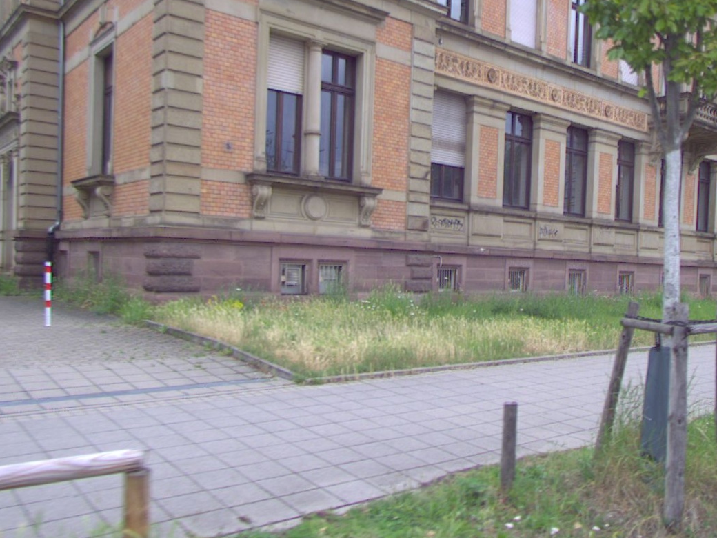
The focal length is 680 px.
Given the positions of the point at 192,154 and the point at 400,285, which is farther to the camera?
the point at 400,285

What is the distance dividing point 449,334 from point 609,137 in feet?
43.4

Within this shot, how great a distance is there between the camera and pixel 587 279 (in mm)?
19918

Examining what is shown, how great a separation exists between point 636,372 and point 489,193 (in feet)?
31.3

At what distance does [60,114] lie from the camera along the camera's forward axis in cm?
1729

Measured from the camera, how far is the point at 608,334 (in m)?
10.7

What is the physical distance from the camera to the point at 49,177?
17231mm

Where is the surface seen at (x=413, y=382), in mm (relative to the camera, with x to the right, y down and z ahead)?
(606, 1180, 7361)

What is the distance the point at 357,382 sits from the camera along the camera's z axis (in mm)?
7235

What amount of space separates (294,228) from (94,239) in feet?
14.7

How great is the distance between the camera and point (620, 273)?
21.1m

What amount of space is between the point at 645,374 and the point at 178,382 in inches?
219

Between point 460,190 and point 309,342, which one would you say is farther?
point 460,190

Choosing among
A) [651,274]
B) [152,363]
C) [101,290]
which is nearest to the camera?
[152,363]

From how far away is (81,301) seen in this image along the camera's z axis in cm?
1397

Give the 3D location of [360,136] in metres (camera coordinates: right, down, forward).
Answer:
(0.07, -2.62, 14.18)

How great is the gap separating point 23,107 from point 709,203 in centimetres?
2265

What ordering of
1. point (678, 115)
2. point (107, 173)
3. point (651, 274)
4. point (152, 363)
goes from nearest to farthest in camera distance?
point (678, 115)
point (152, 363)
point (107, 173)
point (651, 274)

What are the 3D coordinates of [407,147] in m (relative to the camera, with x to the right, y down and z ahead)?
(1.07, -2.54, 14.85)

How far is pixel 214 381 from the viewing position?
7.11 meters

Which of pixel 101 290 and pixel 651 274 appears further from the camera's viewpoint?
pixel 651 274

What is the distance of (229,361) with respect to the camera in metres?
8.15

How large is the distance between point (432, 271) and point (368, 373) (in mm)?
7888
